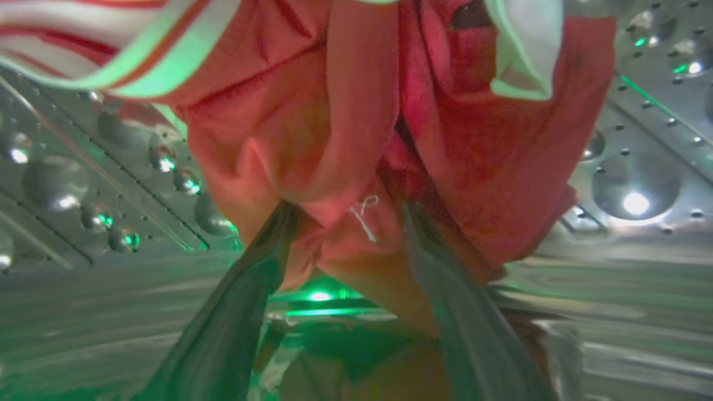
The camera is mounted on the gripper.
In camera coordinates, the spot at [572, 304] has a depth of 19 centimeters.
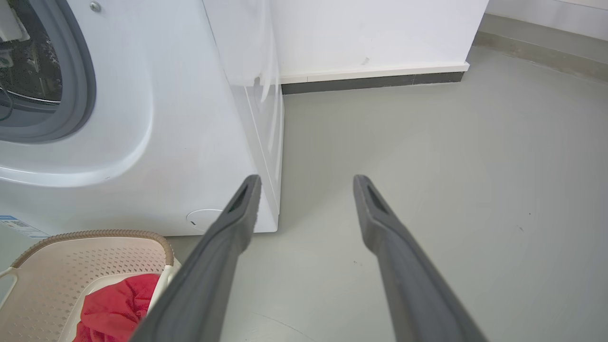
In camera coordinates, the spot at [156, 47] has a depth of 21 centimeters.
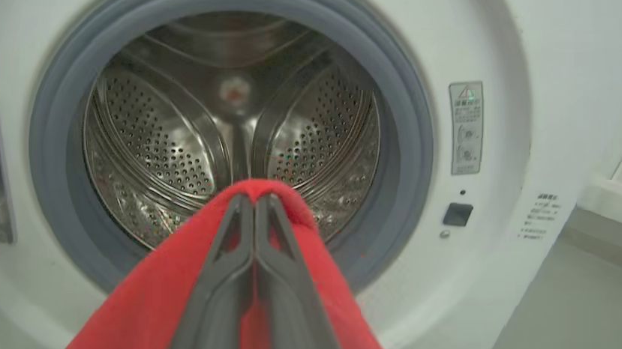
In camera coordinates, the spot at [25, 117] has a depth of 26 centimeters.
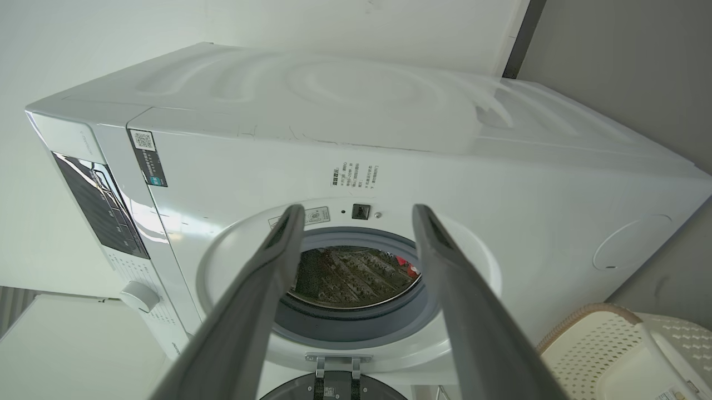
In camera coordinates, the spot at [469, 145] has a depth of 30 centimeters.
